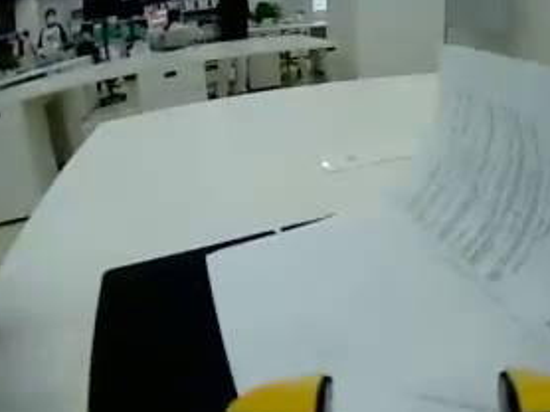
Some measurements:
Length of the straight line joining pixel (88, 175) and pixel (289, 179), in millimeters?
Around 369 mm
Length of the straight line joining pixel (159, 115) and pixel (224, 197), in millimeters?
Around 561 mm
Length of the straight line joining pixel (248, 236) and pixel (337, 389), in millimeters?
Around 209 mm
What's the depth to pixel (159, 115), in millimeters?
Around 980 mm
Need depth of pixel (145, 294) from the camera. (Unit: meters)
Around 0.353 m
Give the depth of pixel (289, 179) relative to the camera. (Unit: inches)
Around 21.0 in
